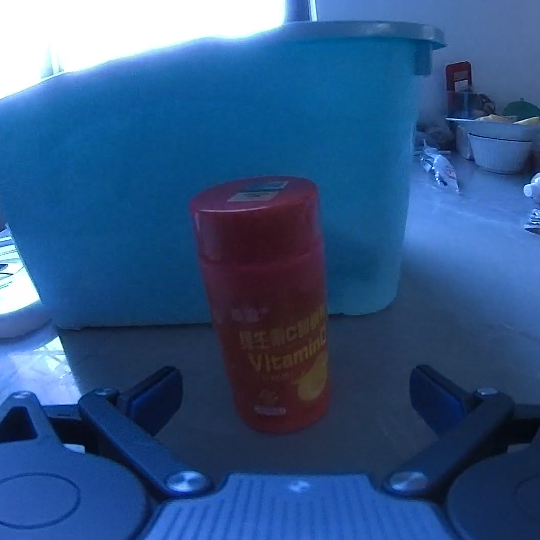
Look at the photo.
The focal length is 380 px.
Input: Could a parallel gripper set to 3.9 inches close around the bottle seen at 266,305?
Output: yes
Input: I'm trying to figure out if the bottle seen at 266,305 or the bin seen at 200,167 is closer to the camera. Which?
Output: Closer: the bottle
